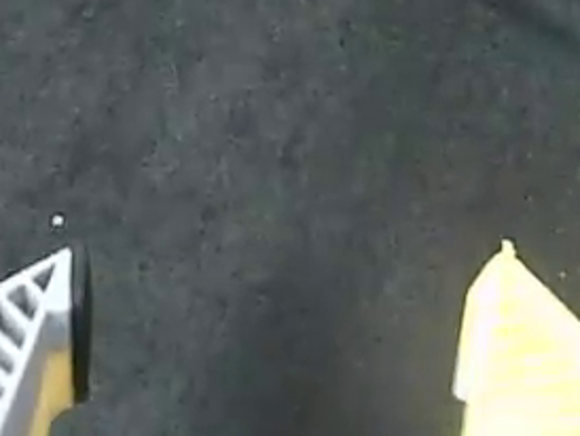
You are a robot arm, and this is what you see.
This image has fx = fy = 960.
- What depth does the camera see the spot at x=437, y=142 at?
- 17.8 cm.
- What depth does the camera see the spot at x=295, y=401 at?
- 16.7 cm.
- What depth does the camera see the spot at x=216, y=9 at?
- 18.4 cm.
